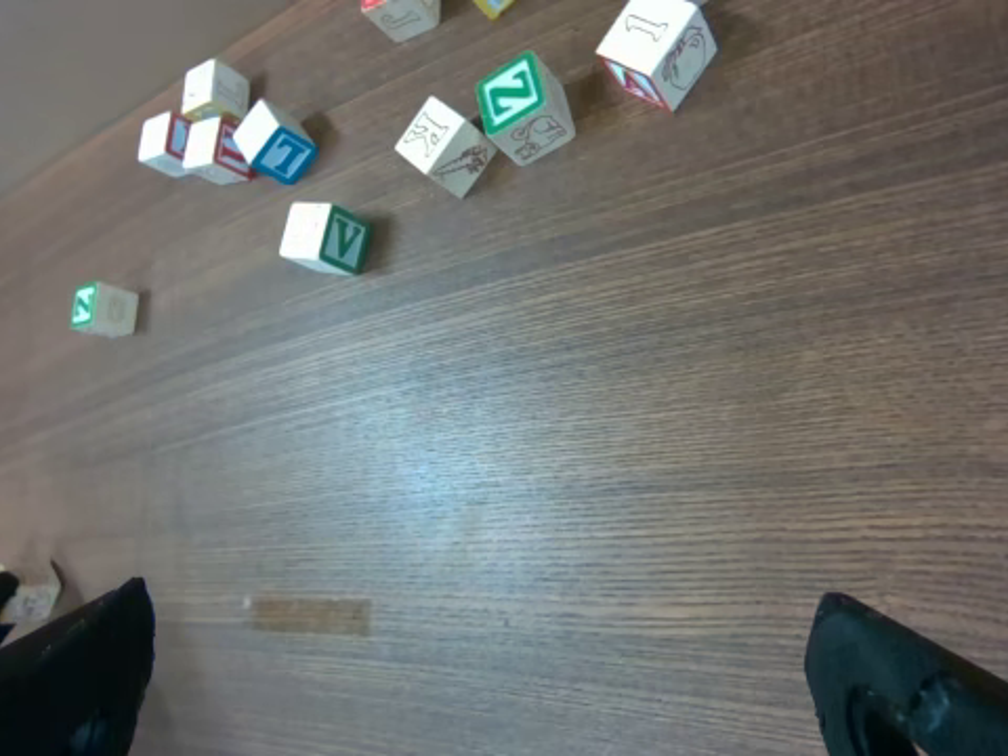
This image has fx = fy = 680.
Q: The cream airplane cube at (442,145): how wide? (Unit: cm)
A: About 4 cm, judging by the image.
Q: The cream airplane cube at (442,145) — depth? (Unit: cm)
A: I'd estimate 30 cm.
